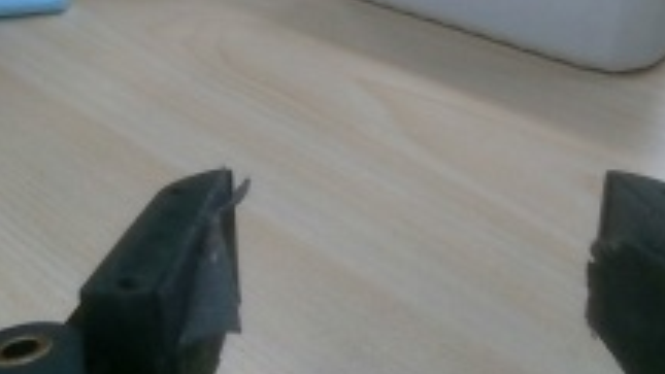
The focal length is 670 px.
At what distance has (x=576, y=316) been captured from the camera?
0.502 ft

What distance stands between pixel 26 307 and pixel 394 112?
121mm

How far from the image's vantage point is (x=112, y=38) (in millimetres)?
274

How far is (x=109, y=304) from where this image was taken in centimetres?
6.8

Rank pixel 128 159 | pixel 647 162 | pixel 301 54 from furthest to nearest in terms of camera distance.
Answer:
pixel 301 54, pixel 128 159, pixel 647 162

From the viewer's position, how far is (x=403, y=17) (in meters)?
0.268

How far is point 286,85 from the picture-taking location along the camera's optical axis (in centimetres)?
23.7

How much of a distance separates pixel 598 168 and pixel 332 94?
0.090m

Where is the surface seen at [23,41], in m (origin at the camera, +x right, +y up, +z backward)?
(-0.127, 0.060, -0.278)

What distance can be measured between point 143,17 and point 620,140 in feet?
0.645

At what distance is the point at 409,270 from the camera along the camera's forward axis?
0.552 feet

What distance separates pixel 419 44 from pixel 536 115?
5.9 cm

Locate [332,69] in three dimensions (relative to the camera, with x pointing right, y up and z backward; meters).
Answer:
(0.000, 0.043, -0.243)

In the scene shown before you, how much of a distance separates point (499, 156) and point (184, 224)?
13.6cm

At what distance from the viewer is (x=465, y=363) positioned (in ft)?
0.481

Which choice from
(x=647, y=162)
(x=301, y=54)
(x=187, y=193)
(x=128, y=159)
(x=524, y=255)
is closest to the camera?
(x=187, y=193)

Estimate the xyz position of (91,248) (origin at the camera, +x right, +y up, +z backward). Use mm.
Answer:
(-65, -17, -185)

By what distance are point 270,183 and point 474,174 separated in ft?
0.194

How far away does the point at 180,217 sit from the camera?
83 millimetres

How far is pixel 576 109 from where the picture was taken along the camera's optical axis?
0.212 metres

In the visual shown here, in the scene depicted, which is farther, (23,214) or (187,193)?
(23,214)

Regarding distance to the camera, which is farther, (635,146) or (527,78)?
(527,78)

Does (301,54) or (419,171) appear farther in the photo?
(301,54)
